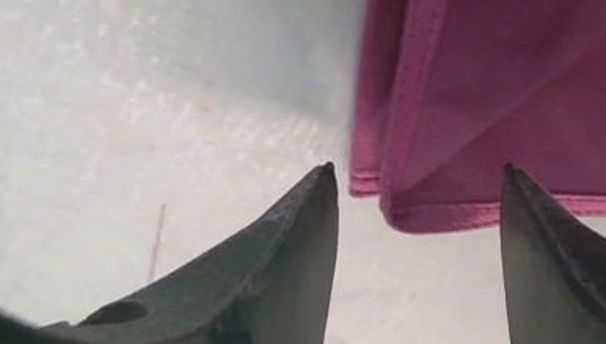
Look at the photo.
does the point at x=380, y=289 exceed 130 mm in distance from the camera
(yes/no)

Yes.

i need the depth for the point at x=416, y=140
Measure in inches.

6.8 in.

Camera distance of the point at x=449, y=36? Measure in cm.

15.4 cm.

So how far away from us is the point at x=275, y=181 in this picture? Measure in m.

0.177 m.

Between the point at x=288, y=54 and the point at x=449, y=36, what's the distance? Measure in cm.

3.8 cm.

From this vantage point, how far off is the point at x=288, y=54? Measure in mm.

158 mm.

